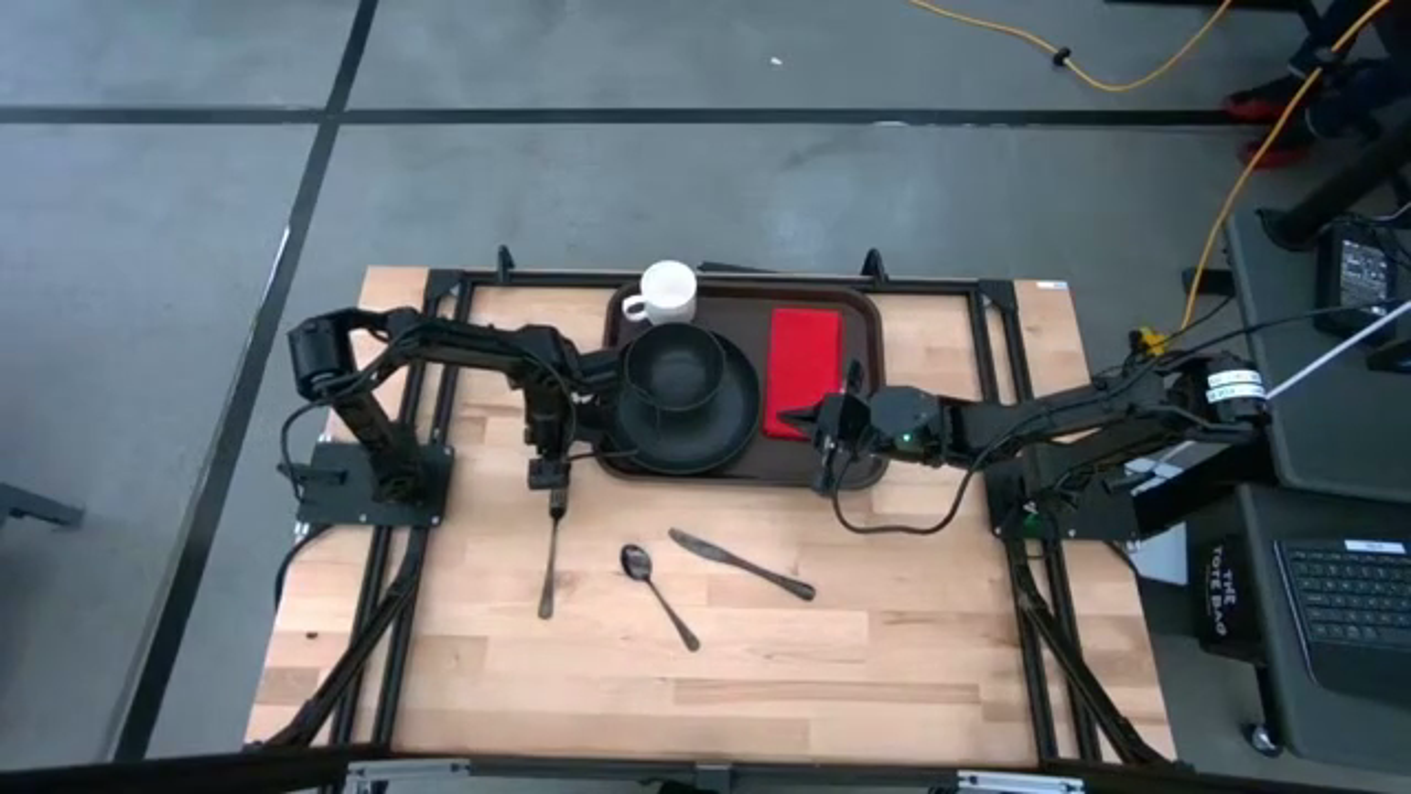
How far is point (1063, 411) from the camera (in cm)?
75.0
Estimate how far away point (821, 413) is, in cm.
84.6
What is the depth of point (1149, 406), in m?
0.69
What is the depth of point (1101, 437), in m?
0.84
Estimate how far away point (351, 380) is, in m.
0.69
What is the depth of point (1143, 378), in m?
0.70
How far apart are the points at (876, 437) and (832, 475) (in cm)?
7.4
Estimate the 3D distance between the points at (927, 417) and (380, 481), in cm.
69.4
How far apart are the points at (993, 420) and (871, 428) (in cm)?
13.9
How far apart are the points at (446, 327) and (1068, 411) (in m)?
0.67
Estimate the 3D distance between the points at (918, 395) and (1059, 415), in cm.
14.7
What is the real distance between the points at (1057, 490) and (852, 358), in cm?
31.2
